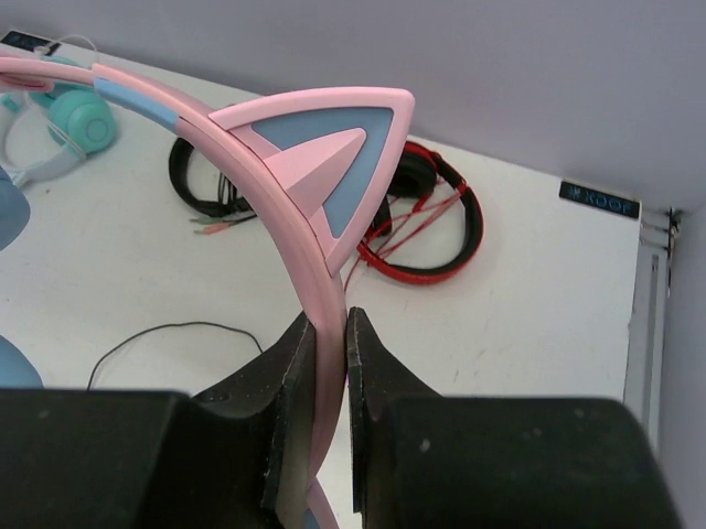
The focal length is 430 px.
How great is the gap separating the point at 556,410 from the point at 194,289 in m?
0.566

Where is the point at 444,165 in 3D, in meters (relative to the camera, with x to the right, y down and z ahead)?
(0.119, -0.139, 0.569)

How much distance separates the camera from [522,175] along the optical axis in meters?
0.623

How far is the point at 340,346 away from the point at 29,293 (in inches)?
23.59

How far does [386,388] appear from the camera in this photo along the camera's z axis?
0.083 meters

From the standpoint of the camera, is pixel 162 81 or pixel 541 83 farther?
pixel 162 81

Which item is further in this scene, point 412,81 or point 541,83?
point 412,81

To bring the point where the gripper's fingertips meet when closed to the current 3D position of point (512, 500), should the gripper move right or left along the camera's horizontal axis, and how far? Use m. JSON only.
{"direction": "right", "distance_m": 0.017}

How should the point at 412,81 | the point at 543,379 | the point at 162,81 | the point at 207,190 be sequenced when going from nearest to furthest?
the point at 543,379, the point at 412,81, the point at 207,190, the point at 162,81

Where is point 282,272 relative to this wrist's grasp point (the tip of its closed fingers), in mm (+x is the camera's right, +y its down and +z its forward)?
(-85, -14, 414)

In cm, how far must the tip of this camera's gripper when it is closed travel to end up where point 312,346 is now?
3.3

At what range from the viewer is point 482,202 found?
1.985 feet

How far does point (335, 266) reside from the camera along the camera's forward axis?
0.120 metres

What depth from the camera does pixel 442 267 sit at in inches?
20.62

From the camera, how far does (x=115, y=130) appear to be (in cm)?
64.6

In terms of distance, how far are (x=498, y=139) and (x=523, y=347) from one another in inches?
11.53

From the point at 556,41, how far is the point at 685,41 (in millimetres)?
115

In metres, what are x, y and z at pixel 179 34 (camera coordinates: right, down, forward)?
(-0.265, -0.360, 0.651)

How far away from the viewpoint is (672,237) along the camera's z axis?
1.941 ft

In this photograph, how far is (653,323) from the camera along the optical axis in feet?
1.770

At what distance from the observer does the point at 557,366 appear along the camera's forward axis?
0.507 meters

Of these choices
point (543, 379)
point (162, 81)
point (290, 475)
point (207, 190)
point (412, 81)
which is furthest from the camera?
point (162, 81)

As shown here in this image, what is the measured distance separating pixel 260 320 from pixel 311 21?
1.262ft

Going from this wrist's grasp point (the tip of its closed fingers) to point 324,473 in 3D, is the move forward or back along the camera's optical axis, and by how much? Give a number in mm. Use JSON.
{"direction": "forward", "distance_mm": 314}

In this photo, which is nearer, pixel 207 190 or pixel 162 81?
pixel 207 190

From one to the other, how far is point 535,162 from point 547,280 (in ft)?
0.594

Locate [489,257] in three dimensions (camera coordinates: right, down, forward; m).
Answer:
(0.179, -0.018, 0.568)
